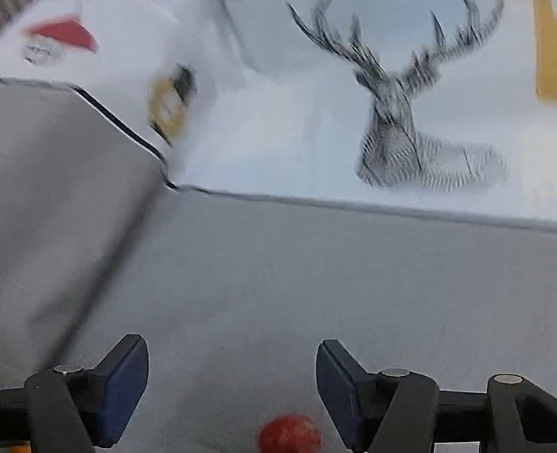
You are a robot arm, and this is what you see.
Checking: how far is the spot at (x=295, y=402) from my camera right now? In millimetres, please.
About 282 millimetres from the camera.
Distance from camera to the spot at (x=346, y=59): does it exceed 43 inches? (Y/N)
N
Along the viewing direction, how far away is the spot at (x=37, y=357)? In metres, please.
About 0.297 metres from the camera.
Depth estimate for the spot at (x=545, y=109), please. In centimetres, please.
It's about 37.8 centimetres away.
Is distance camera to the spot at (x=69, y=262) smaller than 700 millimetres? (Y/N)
Y
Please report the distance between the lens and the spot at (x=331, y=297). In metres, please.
0.334 metres, roughly.
